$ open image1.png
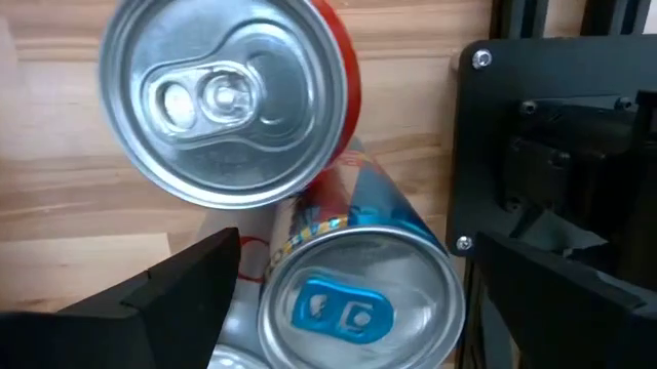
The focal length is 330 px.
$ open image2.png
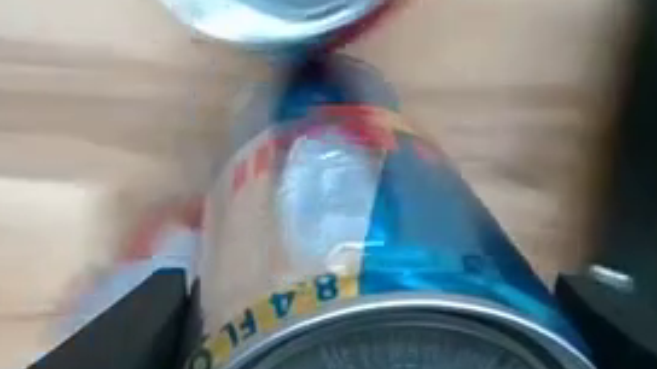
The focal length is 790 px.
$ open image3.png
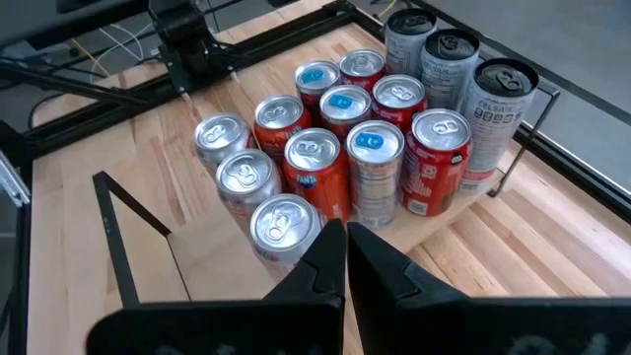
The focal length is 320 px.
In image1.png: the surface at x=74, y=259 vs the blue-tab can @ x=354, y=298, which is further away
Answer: It's the surface at x=74, y=259.
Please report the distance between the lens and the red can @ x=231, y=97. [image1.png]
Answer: Maybe 3.0 in.
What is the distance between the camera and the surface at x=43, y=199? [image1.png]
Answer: About 8.0 in from the camera.
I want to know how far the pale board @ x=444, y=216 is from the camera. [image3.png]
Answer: 15.2 in or so.
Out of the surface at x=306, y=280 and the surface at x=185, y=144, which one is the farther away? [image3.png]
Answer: That's the surface at x=185, y=144.
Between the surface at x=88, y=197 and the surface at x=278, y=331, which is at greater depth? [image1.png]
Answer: The surface at x=88, y=197 is deeper.
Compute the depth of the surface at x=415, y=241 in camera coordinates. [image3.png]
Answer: The surface at x=415, y=241 sits about 14.7 in away.
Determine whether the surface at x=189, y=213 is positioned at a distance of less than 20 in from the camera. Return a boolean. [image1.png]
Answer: True
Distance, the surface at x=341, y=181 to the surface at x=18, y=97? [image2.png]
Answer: They're about 8.6 in apart.
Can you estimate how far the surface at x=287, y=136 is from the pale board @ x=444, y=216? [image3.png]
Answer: Around 8.3 in, point to point.
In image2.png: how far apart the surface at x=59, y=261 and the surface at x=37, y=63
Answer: It comes to 3.1 in.
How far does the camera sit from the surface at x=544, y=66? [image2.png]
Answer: Around 10.9 in.
